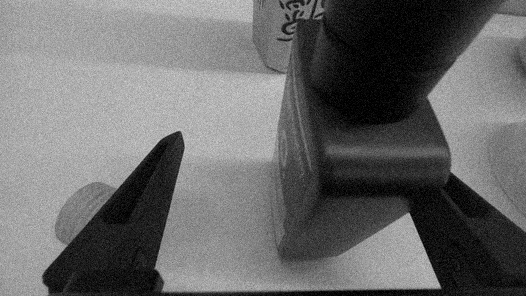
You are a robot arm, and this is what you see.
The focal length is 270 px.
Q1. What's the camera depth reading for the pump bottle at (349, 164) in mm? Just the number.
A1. 66

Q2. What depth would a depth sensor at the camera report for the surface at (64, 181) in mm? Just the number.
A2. 169

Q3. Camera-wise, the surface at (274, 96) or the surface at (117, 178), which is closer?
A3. surface at (117, 178)

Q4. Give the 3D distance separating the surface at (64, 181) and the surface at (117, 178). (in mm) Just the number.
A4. 32

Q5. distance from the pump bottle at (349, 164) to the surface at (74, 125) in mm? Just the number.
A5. 204

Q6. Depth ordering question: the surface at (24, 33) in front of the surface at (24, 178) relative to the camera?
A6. no

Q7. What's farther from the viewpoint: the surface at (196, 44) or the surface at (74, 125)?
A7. surface at (196, 44)

